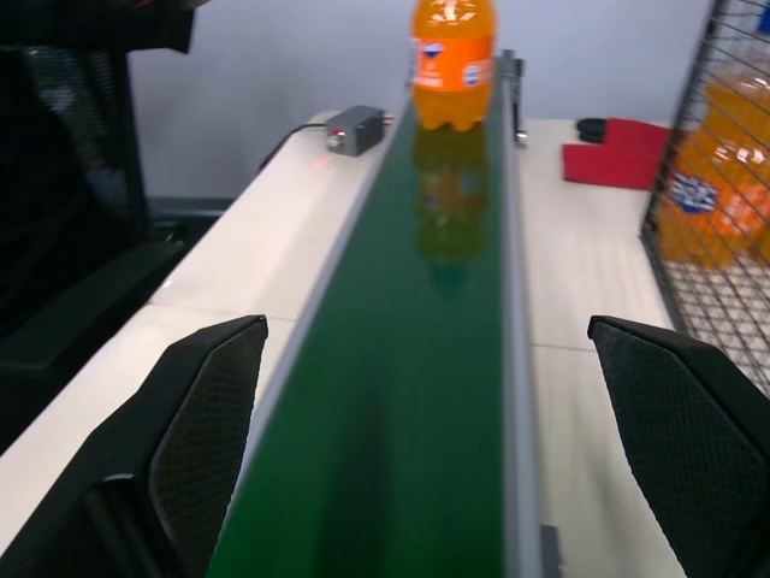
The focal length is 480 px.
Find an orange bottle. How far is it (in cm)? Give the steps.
Pixel: (452, 30)
Edges: (414, 65), (492, 65)
Apparent size = 492 − 414 = 78 px
Actual size ≈ 5.8 cm
Depth = focal length × actual size ÷ apparent size = 480 × 5.8 ÷ 78 = 35.7 cm
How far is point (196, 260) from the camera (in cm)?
39.8
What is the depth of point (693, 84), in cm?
28.8
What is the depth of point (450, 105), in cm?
36.0
